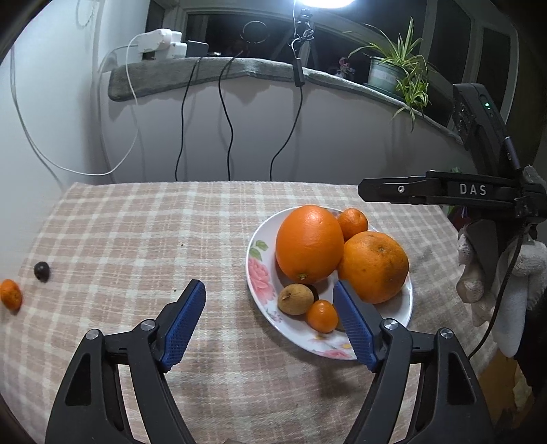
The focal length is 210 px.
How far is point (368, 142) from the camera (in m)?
0.497
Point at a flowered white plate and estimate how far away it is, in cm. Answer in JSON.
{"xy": [259, 273], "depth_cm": 18.0}
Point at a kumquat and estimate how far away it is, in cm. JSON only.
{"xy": [321, 316], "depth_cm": 15.1}
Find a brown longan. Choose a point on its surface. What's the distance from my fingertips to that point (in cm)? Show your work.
Where the fingertips would meet: pixel (269, 282), depth ≈ 13.1 cm
Brown longan: pixel (295, 299), depth ≈ 15.1 cm
Ahead = object depth - fingertip depth = 15.1 - 13.1 = 2.0 cm
Right of the fingertips ≈ 1.9 cm
Down from the fingertips ≈ 1.9 cm
Total distance = √(ahead² + right² + down²) = √(2.0² + 1.9² + 1.9²) = 3.3 cm
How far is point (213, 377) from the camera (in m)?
0.130
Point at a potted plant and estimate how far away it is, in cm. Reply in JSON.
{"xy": [392, 71], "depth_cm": 38.5}
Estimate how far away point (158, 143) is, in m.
0.406
